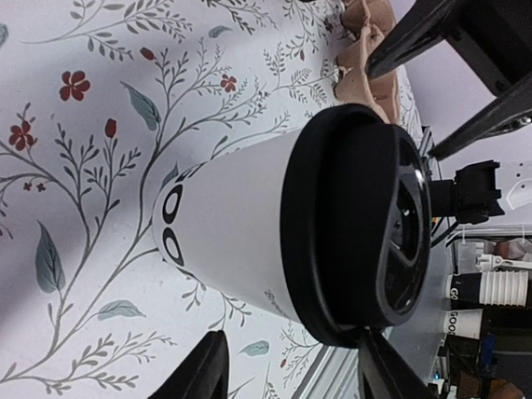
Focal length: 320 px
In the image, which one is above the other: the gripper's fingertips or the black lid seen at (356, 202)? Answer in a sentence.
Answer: The black lid seen at (356, 202) appears above the gripper's fingertips in the image.
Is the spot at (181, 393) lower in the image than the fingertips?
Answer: Yes.
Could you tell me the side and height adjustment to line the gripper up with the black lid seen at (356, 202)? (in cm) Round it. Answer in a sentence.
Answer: In the wrist camera view, aligning the jaws with the black lid seen at (356, 202) takes a move of 2 cm to the right and 5 cm up.
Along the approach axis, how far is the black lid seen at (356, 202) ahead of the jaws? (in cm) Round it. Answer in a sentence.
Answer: The black lid seen at (356, 202) lies ahead of the gripper tips, along the gripper axis, by 1 cm.
